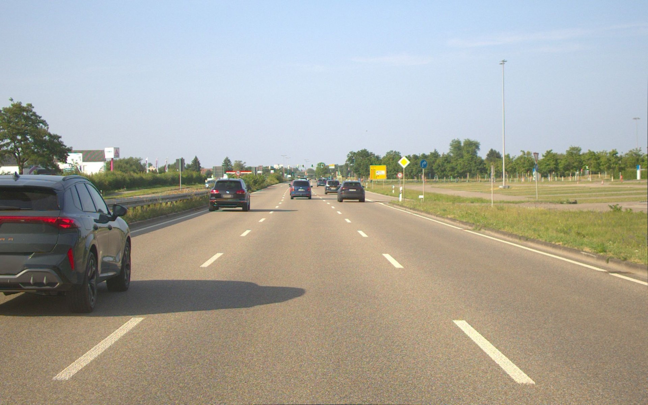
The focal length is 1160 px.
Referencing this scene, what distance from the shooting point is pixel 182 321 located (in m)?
12.4

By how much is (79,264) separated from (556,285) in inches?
327

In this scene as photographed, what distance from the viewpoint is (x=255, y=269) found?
20.0 m

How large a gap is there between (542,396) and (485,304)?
6.24 metres

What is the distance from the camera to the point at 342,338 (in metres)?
11.4

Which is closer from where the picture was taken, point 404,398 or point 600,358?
point 404,398

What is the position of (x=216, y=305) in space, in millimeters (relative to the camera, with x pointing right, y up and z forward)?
(-1309, -1317, 14329)

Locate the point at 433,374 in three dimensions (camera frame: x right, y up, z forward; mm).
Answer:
(906, -1415, 9346)

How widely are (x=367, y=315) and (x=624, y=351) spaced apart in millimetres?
3542

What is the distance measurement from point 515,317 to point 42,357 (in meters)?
5.69

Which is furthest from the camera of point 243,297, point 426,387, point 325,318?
point 243,297

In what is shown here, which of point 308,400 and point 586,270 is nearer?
point 308,400

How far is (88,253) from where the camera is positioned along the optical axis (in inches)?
487

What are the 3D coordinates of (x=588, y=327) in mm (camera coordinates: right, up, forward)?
(2885, -1389, 12493)

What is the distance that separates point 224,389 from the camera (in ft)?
27.9

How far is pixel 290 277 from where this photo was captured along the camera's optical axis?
18388mm

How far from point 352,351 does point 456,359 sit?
98cm

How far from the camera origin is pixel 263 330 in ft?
38.8

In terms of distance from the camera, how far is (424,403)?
26.3 ft

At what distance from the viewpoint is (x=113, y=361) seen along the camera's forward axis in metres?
9.81

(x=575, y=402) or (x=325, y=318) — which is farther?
(x=325, y=318)

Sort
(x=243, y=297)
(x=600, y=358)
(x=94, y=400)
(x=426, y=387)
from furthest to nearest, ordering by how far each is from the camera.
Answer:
(x=243, y=297) > (x=600, y=358) > (x=426, y=387) > (x=94, y=400)

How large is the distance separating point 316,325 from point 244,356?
2.32m
